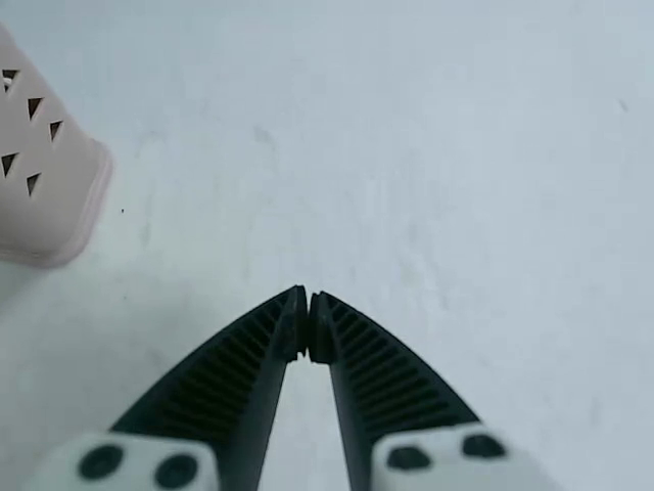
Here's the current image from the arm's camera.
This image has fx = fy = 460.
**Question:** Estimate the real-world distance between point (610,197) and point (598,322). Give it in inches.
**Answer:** Best guess: 2.6 inches.

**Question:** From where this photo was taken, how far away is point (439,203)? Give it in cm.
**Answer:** Around 23.6 centimetres.

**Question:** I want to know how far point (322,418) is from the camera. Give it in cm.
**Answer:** 19.8 centimetres or so.

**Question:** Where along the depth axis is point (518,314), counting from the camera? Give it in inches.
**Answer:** Somewhere near 8.4 inches.

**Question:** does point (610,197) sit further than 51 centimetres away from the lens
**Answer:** no

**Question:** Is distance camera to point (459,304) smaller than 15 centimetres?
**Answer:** no

